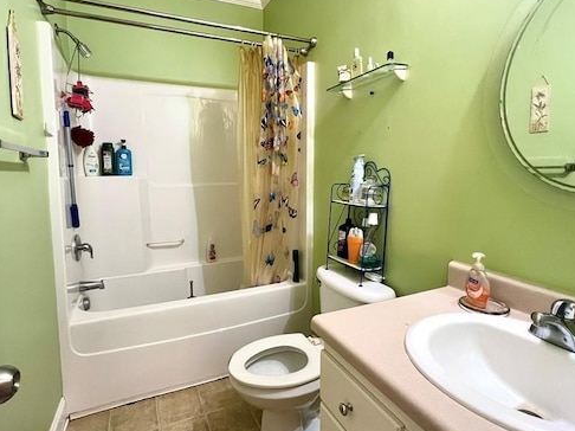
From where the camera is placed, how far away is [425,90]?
1144 millimetres

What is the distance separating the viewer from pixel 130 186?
6.80 feet

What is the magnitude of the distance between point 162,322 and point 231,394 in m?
0.57

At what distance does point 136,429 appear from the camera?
148cm

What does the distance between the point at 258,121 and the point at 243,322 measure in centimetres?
129

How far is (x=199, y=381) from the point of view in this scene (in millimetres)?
1786

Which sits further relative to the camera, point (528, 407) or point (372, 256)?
point (372, 256)

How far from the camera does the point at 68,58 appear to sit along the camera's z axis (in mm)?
1771

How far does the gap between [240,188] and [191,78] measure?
1006 millimetres

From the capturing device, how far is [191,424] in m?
1.52

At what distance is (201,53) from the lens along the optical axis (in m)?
2.20

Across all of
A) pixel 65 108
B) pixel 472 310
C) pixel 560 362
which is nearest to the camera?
pixel 560 362

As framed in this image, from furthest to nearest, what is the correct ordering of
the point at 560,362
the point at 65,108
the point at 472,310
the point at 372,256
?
the point at 65,108 > the point at 372,256 > the point at 472,310 > the point at 560,362

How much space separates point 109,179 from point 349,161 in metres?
1.64

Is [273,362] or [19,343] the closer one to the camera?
[19,343]

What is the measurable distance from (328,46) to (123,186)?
1.67 metres

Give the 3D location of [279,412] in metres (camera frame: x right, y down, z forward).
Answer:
(-0.05, 0.88, 1.42)

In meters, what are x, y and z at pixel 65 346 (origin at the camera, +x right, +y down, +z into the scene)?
(-1.12, 0.65, 1.43)

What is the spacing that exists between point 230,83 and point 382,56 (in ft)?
4.67

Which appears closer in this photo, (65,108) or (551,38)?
(551,38)

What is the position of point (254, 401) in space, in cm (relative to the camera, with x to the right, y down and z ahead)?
(-15, 76, 128)

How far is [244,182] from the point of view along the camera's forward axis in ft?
6.47

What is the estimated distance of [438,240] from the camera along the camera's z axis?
3.85 ft
